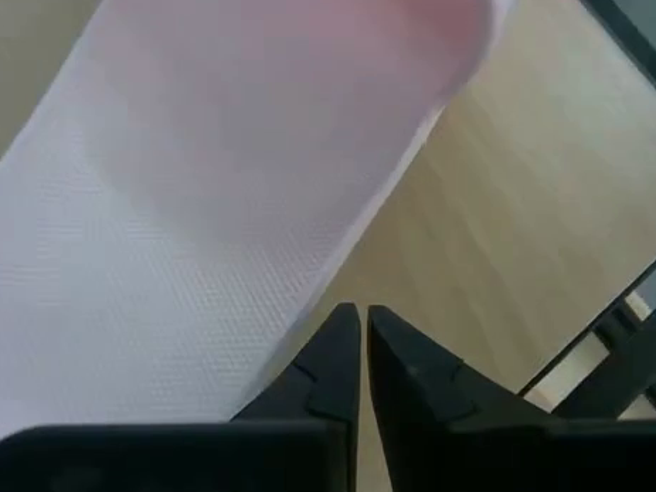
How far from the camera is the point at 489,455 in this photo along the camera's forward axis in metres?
0.044

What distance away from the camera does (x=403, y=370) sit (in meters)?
0.073

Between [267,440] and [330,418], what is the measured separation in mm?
26

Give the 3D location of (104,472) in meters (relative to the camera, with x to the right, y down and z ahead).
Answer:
(-0.017, 0.017, 0.035)

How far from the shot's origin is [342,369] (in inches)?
2.88

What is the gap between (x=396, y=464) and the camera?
0.081 m

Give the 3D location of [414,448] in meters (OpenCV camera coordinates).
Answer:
(0.013, 0.030, 0.069)

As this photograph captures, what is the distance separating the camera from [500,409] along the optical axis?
0.197ft

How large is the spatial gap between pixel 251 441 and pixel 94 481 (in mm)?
13

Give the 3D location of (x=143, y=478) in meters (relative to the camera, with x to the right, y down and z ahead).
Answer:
(-0.014, 0.018, 0.035)

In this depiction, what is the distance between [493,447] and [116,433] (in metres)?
0.033

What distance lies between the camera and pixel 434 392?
0.065 metres

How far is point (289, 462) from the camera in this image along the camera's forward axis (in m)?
0.035

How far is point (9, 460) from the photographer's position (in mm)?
35

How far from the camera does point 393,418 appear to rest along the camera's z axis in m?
0.081
